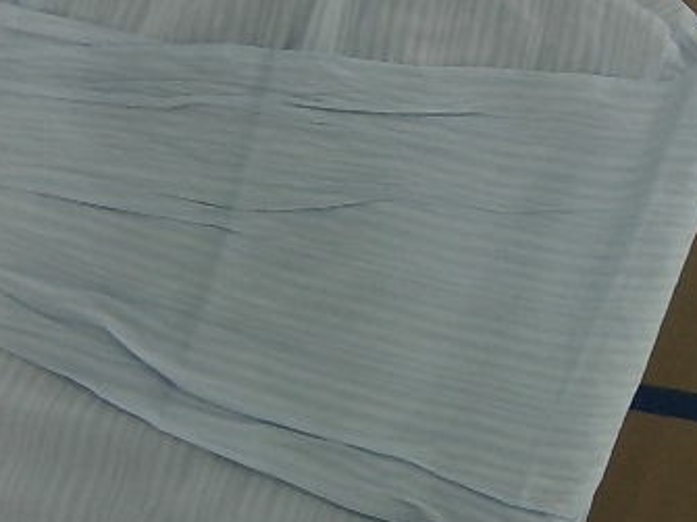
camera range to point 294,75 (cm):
36
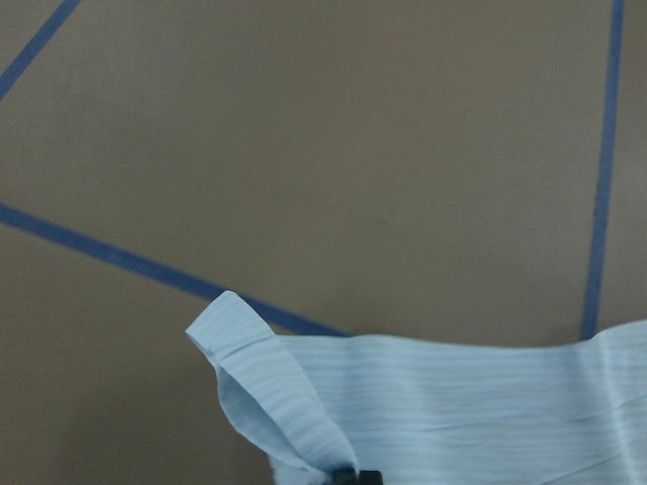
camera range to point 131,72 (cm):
31
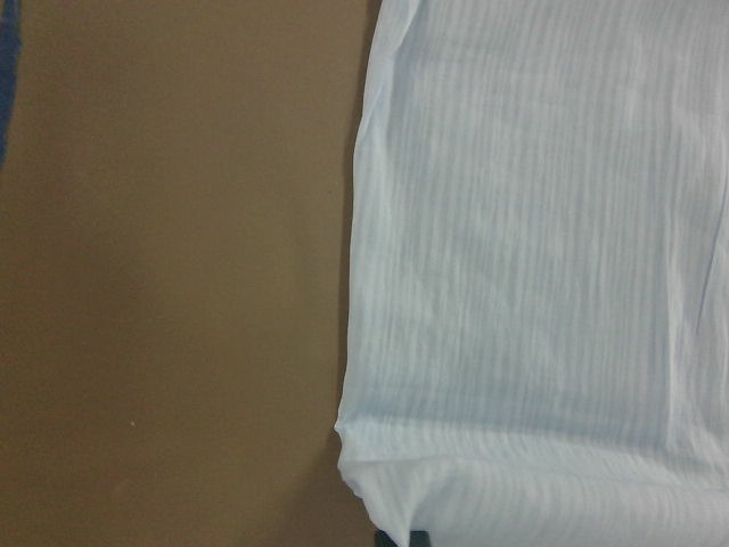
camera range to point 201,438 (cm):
21
